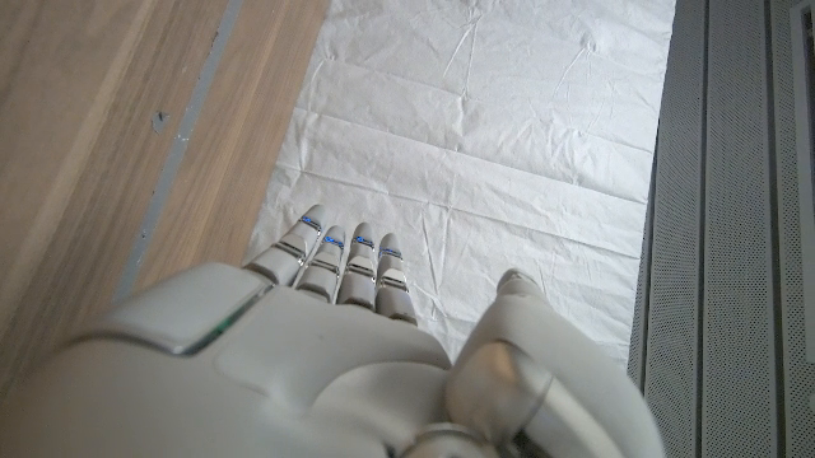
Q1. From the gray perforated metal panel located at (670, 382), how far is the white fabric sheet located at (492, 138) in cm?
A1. 127.0 cm

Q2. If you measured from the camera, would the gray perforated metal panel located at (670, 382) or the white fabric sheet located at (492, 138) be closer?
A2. the white fabric sheet

